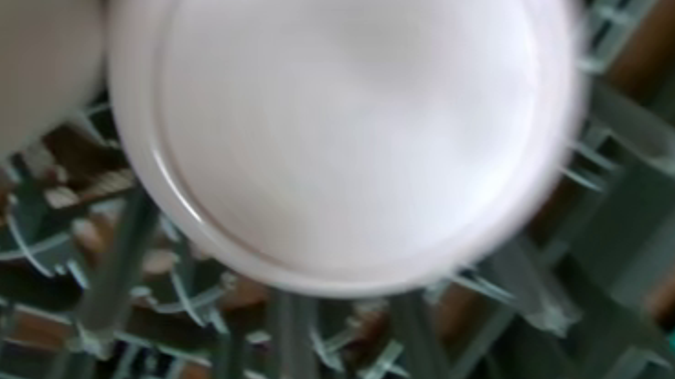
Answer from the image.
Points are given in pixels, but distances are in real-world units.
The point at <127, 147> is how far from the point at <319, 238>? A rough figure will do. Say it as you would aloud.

Four centimetres

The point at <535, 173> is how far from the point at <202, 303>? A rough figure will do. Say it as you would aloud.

Thirteen centimetres

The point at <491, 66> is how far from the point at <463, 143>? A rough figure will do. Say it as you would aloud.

Two centimetres

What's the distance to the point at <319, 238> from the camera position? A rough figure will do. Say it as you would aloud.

Fourteen centimetres

